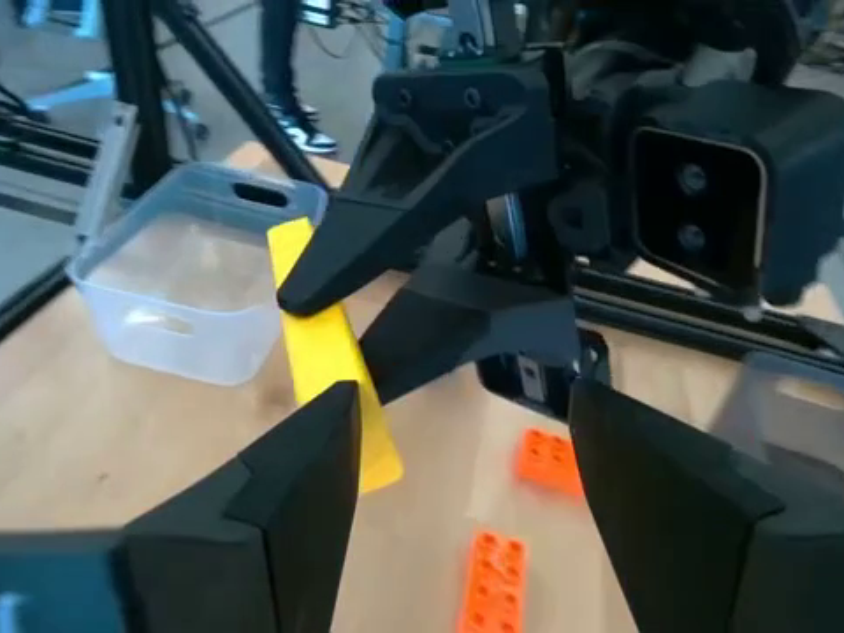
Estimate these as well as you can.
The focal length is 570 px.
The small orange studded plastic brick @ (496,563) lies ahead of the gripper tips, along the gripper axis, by 0.17 m.
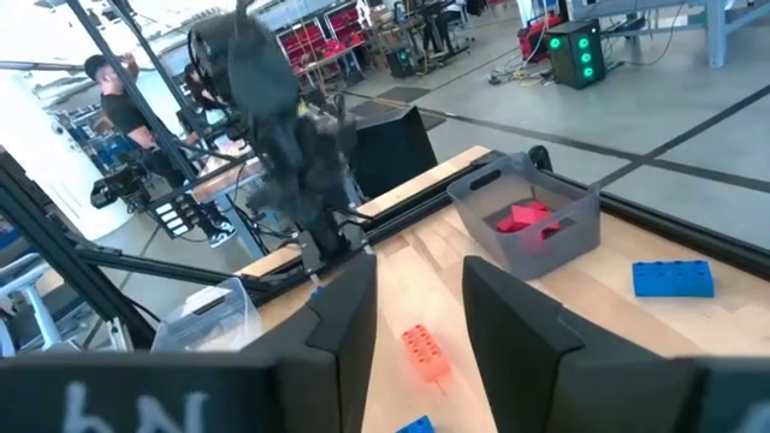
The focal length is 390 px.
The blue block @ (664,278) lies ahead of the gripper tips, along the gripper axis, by 0.25 m.
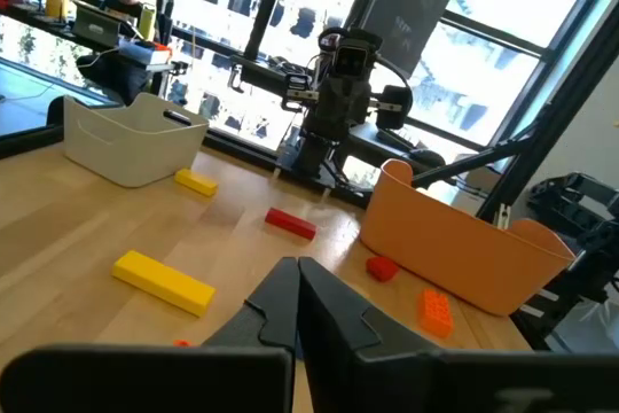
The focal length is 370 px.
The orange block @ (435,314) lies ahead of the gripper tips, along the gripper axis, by 0.28 m.
